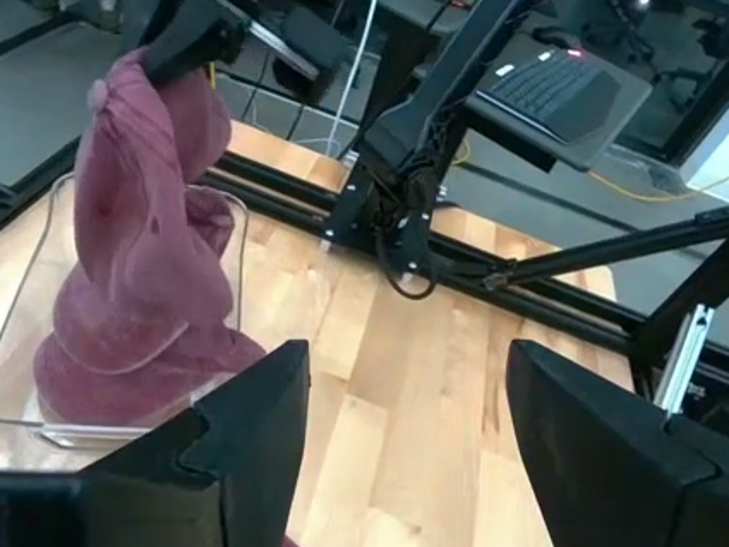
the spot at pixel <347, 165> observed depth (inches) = 33.3
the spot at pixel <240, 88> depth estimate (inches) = 104.7
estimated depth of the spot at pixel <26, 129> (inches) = 78.6
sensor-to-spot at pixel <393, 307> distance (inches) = 25.8
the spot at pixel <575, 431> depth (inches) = 2.9
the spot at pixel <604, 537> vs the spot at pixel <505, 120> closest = spot at pixel <604, 537>
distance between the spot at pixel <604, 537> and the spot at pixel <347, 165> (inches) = 31.7
